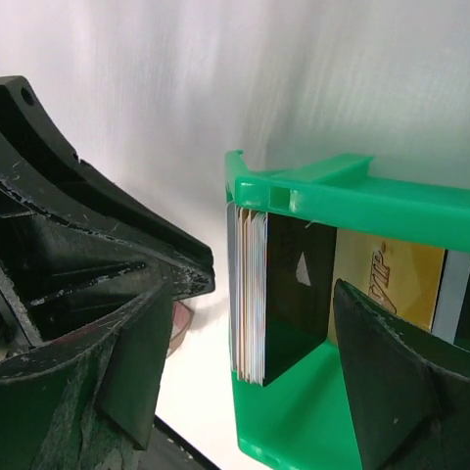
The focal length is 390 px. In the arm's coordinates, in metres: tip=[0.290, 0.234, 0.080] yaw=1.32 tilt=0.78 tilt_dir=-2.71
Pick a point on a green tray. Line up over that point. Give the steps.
Green tray: at (295, 425)
Where the gripper would land: (271, 278)
Error right in the image ≈ 0.016 m
Error up in the image ≈ -0.065 m
Image right, in the arm's axes = (cos(yaw), sin(yaw)) = (cos(1.32), sin(1.32)) = (0.248, 0.969)
Image up, in the arm's axes = (-sin(yaw), cos(yaw)) = (-0.969, 0.248)
Move = error right × image right + error up × image up = 0.016 × (0.248, 0.969) + (-0.065) × (-0.969, 0.248) = (0.067, -0.001) m
Target = tip + move = (0.290, 0.234) + (0.067, -0.001) = (0.357, 0.233) m
Distance to move = √(0.067² + (-0.001)²) = 0.067 m
Lined up to begin with (within 0.02 m)? 0.067 ≥ 0.02, so no
